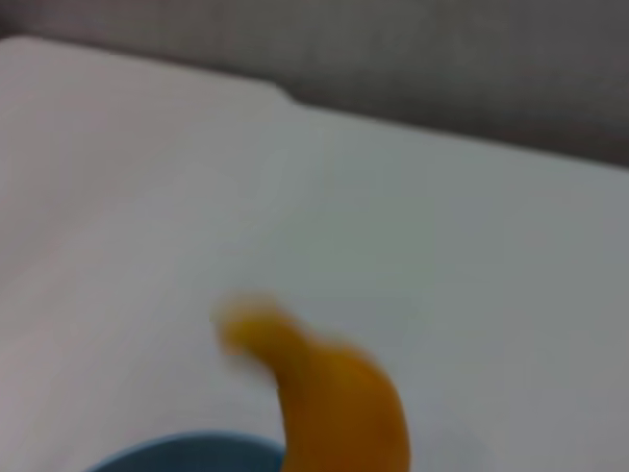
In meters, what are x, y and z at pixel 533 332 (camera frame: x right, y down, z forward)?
(0.129, 0.057, 0.372)

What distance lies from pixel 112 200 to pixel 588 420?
379 millimetres

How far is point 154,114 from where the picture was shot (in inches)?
24.27

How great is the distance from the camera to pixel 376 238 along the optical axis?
1.472ft

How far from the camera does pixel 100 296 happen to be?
43.1cm

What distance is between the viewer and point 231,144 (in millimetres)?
561

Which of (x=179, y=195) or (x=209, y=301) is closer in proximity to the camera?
(x=209, y=301)

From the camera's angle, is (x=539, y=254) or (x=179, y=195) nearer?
(x=539, y=254)

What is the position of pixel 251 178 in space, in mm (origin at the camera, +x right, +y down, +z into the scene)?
(-52, -47, 520)

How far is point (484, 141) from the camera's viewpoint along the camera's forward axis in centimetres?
55.7

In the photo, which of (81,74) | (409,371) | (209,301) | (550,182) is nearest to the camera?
(409,371)

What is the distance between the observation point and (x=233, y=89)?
63.3 centimetres

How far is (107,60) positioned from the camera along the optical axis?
713mm

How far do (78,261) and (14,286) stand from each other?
0.04 metres

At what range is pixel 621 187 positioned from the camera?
466mm

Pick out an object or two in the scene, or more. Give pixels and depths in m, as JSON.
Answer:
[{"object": "blurred strip", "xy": [445, 61], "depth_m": 0.525}]

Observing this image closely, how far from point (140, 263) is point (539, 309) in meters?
0.27

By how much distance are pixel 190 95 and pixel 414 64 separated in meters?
0.23
